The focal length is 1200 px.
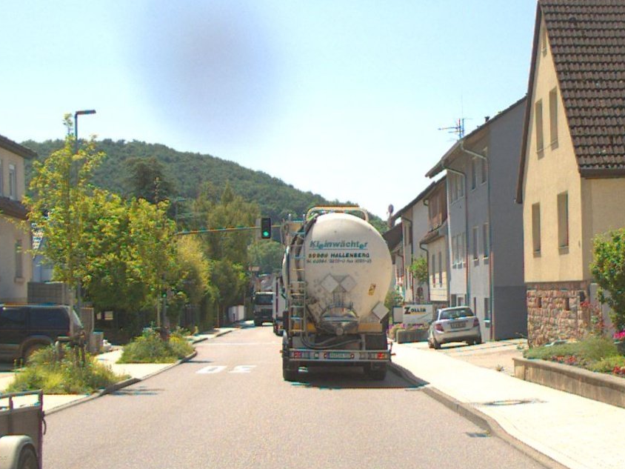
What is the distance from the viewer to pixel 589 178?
2911 cm

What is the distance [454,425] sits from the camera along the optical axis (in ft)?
53.8

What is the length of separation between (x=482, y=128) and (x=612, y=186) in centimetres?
1518

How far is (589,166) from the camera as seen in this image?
28.7 metres

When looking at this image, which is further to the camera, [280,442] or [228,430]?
[228,430]

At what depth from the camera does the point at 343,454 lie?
42.2 ft

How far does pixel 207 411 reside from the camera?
19454 mm

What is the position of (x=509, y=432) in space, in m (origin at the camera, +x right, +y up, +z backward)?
(2.49, -2.39, -14.94)

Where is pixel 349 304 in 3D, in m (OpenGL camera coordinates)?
(0.81, -1.47, -26.59)

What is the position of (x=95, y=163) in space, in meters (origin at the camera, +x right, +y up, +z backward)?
(-4.78, 1.49, -27.29)

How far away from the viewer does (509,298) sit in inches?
1730

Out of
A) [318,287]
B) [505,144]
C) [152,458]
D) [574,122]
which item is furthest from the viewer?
[505,144]

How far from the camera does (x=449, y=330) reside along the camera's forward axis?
142 ft

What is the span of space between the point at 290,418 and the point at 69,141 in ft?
37.9

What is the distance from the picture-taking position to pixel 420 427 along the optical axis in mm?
16159

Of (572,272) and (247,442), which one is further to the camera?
(572,272)

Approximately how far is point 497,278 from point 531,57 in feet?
37.6

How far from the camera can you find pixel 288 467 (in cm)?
1189

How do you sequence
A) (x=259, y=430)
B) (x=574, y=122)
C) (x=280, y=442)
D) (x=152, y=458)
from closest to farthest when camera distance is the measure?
(x=152, y=458)
(x=280, y=442)
(x=259, y=430)
(x=574, y=122)

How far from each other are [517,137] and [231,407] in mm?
26365

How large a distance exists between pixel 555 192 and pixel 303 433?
735 inches

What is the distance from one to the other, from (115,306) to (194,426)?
140 ft

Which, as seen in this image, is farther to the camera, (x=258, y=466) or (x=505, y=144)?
(x=505, y=144)
